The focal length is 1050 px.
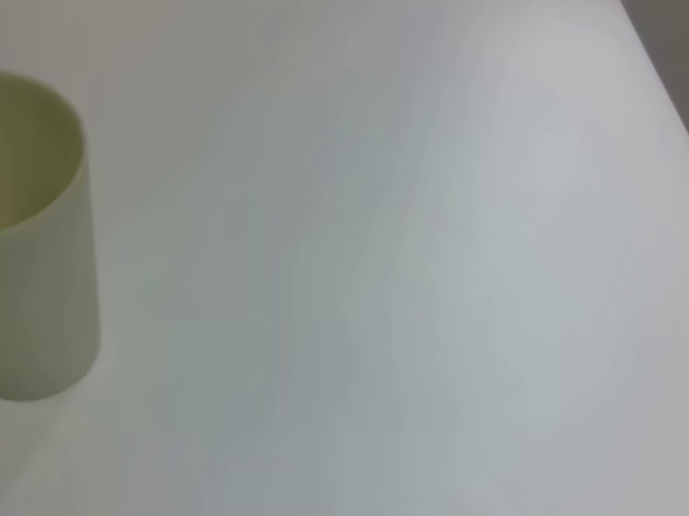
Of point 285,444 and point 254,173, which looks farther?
point 254,173

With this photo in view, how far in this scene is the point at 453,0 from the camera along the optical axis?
1.863ft

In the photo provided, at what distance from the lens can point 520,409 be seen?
40.5 centimetres

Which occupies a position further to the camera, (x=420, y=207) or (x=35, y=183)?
(x=420, y=207)

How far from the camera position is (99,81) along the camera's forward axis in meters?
0.50

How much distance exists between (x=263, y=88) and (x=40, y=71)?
105 mm

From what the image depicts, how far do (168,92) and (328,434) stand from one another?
19.7 cm

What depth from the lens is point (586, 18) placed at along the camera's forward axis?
1.869 feet

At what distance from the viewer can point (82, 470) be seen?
370 mm

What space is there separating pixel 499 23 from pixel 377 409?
0.25 meters

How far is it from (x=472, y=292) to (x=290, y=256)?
0.08m

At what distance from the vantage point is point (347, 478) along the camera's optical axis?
37.9 centimetres

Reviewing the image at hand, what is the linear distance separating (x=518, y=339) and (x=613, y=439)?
0.06 metres

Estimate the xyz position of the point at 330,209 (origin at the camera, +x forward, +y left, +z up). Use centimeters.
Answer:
(46.3, 0.6, 2.1)

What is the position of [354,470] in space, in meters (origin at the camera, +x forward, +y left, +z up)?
(0.381, -0.004, -0.077)

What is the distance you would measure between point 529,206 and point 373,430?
0.464 feet

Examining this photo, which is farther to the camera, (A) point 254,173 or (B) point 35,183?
(A) point 254,173

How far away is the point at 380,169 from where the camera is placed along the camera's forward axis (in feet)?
1.58

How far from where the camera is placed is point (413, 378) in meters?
0.41

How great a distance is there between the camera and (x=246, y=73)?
20.24 inches

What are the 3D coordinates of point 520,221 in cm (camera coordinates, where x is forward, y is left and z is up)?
(46.9, -7.8, 1.6)
